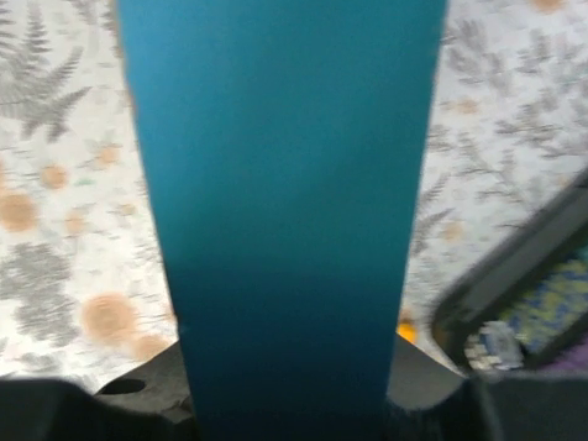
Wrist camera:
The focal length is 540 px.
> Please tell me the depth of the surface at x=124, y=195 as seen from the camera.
0.399m
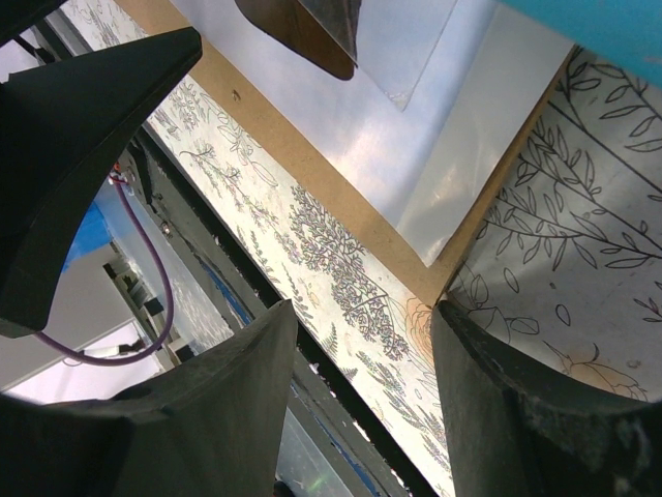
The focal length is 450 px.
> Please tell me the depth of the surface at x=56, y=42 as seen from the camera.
0.414m
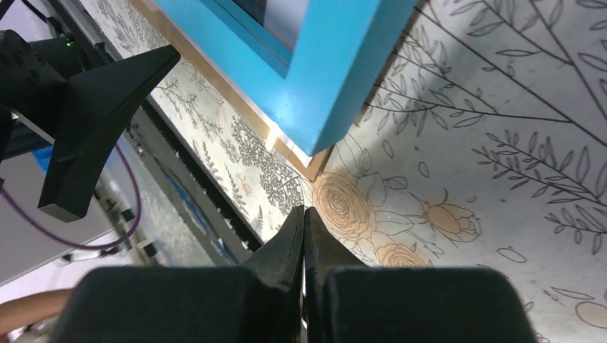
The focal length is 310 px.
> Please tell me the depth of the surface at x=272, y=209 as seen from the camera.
0.212m
